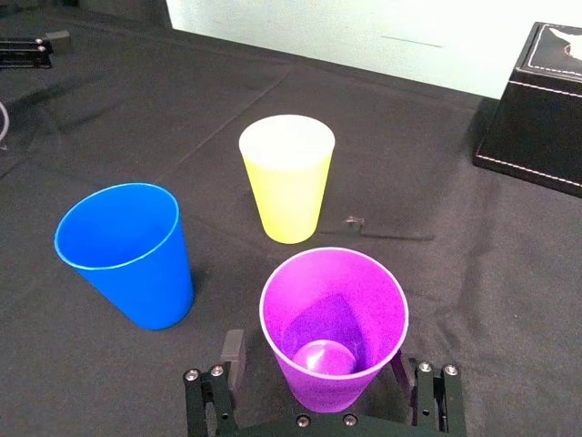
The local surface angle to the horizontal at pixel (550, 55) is 1 deg.
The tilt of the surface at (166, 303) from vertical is 7 deg.
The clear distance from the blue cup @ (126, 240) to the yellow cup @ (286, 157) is 49 millimeters.
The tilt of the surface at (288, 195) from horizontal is 81 deg.
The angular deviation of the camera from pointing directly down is 44 deg.
